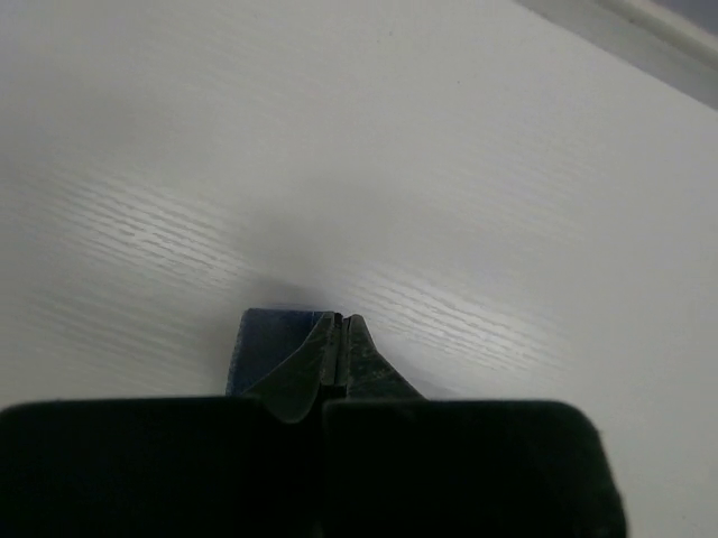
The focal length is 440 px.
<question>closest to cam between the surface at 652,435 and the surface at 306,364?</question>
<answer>surface at 306,364</answer>
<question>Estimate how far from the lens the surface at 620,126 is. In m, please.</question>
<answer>0.196</answer>
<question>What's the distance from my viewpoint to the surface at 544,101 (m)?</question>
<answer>0.188</answer>
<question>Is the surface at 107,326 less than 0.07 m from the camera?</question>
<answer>no</answer>
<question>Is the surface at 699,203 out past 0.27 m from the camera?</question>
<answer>no</answer>
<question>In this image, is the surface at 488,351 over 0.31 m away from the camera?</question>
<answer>no</answer>
